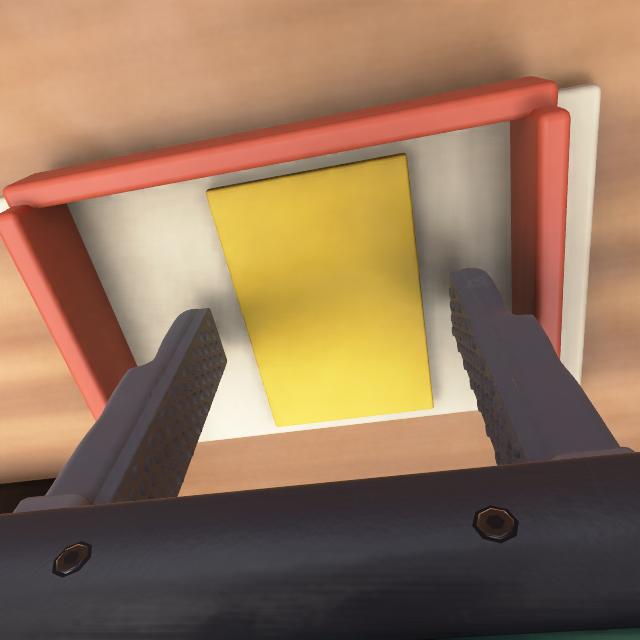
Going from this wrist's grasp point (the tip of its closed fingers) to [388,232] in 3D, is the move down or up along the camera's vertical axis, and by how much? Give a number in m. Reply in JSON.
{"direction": "up", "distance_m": 0.024}

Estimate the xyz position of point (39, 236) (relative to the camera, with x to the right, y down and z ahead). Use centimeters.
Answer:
(-7.3, -2.2, 13.4)

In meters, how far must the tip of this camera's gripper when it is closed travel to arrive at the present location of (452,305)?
0.036

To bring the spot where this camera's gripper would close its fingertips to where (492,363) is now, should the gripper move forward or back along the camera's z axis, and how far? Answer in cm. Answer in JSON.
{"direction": "back", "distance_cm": 5.0}

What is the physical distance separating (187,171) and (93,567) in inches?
3.66

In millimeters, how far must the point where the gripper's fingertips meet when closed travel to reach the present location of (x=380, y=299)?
16

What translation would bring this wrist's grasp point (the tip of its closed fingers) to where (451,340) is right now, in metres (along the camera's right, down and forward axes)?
(0.039, 0.007, 0.012)

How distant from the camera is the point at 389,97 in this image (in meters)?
0.136

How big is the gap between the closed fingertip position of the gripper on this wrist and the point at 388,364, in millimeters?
26

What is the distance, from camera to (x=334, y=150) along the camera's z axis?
0.122 meters

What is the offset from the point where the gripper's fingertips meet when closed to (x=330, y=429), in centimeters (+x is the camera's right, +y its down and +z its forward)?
(0.1, 4.2, 4.1)

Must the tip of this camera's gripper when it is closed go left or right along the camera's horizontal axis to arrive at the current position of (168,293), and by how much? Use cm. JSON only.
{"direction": "left", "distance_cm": 5.1}

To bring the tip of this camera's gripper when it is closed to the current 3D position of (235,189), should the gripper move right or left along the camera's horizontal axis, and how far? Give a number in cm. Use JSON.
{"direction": "left", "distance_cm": 2.6}

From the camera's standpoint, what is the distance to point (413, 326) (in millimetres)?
157

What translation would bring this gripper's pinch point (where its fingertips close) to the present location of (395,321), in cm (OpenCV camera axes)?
(2.0, 0.1, 0.4)

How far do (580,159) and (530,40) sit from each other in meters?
0.033

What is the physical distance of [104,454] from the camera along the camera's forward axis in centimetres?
9.9

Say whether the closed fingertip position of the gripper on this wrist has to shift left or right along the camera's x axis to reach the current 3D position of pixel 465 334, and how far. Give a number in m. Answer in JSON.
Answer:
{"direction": "right", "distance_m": 0.032}

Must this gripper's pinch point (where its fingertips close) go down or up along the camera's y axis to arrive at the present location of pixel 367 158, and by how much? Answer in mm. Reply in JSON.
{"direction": "up", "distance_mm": 43}

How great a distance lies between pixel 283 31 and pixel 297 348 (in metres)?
0.089
